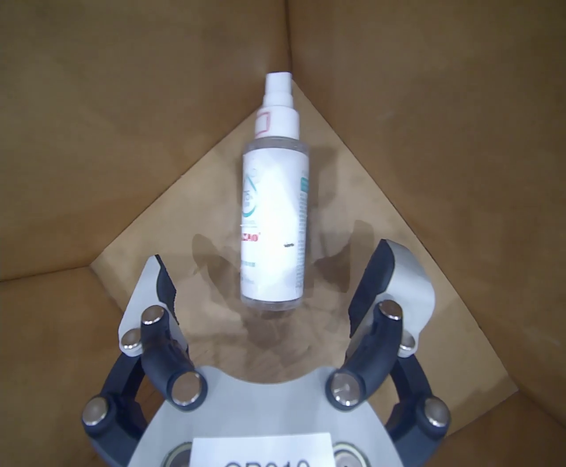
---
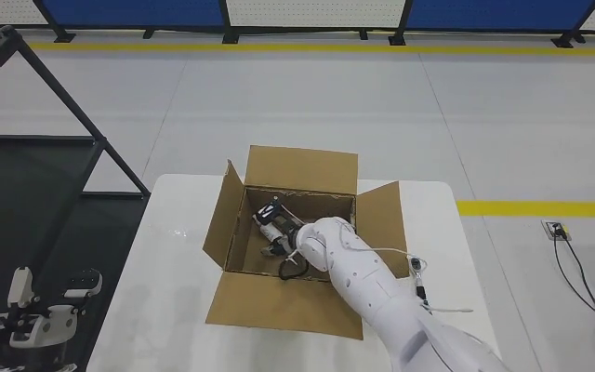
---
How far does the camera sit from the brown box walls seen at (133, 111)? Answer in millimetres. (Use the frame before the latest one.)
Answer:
105mm
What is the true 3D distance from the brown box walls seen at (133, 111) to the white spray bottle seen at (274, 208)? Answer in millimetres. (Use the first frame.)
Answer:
87mm
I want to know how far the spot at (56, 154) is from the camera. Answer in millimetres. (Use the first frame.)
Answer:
97mm
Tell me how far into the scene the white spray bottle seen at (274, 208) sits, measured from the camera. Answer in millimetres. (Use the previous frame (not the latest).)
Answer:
117mm
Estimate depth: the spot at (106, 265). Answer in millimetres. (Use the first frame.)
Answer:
175mm
